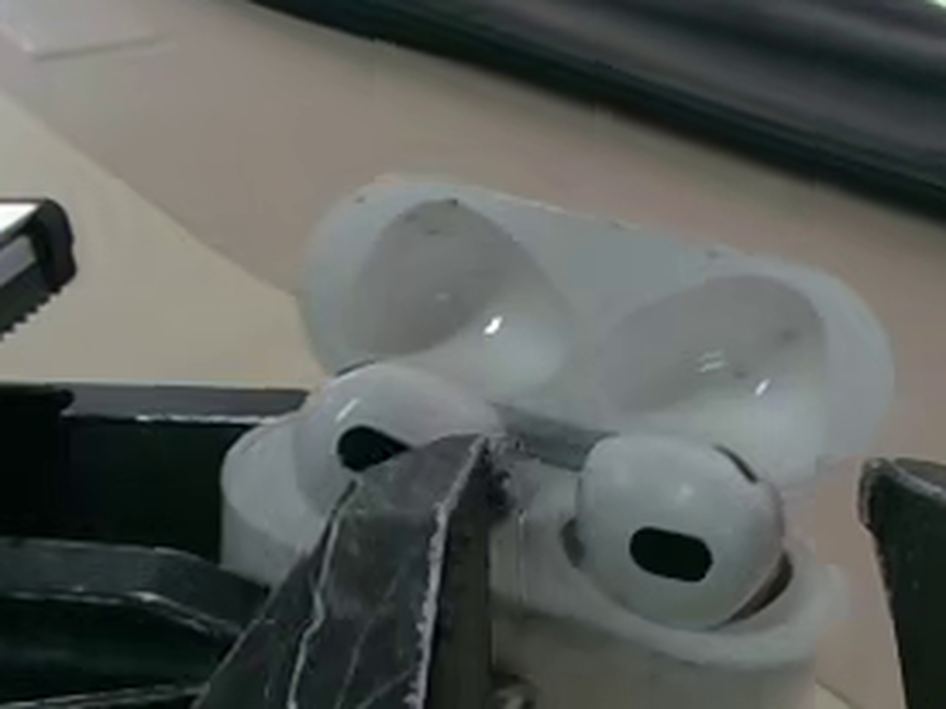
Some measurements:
Tell me how far into the scene the small white stemmed earbud seen at x=675, y=531 sits, measured from the camera. Use cm. Somewhere near 11.5 cm.
need width of the small white stemmed earbud seen at x=675, y=531
Use cm. That'd be about 1.8 cm.
